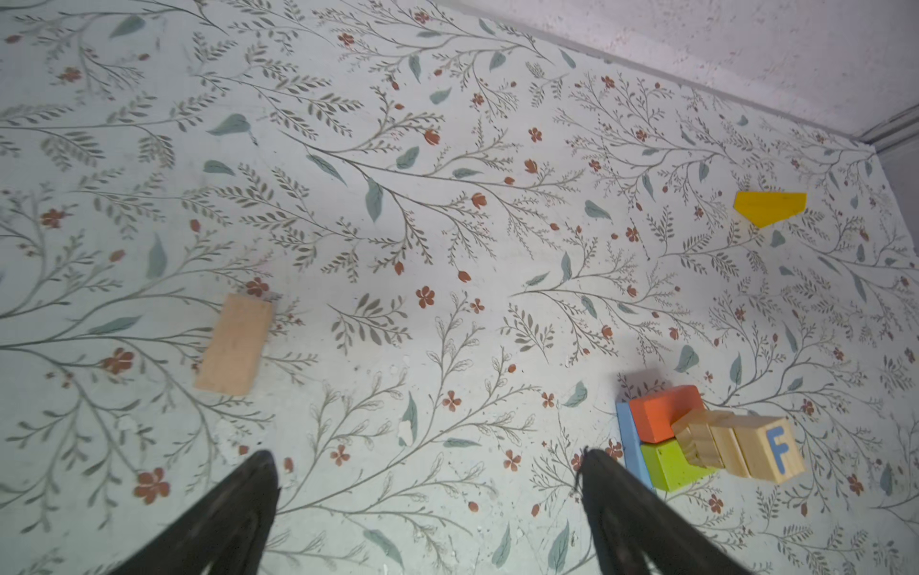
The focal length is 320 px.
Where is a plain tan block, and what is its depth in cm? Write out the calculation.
Position in the image: (231, 360)
Edges: (212, 339), (260, 353)
Size in the image = √((260 - 212)² + (353 - 339)²) = 50 px
Physical size ≈ 3.1 cm
Depth = focal length · physical size / size in the image = 320 · 3.1 / 50 = 19.8 cm
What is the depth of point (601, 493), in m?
0.08
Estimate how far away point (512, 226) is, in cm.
30.7
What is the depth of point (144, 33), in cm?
27.4
